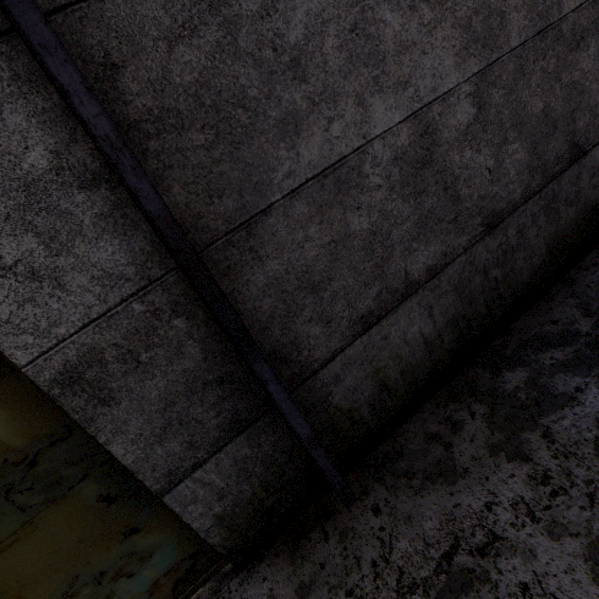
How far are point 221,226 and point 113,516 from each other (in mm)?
2276

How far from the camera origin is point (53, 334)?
2154mm

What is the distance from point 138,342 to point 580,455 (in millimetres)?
3258

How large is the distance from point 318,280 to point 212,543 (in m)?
2.24

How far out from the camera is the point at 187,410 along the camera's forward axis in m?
2.68

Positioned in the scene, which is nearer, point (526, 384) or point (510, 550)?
point (510, 550)

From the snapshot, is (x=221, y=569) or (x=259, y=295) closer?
(x=259, y=295)

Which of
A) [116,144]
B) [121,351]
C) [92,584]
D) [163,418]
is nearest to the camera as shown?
[116,144]

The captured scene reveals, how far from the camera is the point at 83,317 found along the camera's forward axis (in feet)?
7.23

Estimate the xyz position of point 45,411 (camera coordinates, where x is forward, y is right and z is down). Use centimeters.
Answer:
(245, -161, 70)

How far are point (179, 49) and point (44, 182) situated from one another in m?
1.00

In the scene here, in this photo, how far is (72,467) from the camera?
2.63 metres

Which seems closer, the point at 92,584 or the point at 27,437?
the point at 27,437

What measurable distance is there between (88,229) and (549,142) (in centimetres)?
400

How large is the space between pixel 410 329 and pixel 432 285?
435 millimetres

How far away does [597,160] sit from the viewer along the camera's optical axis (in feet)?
13.6

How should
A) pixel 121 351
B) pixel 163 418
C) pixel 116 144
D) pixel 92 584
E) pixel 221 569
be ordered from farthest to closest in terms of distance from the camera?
pixel 221 569, pixel 92 584, pixel 163 418, pixel 121 351, pixel 116 144

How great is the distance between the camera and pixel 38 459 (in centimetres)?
251

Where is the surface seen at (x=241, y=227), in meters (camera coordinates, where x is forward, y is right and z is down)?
(2.50, -0.38, -0.46)

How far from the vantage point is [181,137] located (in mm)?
2188

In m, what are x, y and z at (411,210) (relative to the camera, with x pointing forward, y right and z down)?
(3.14, 0.89, -0.71)

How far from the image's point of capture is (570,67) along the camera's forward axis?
140 inches

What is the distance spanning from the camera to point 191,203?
2314mm
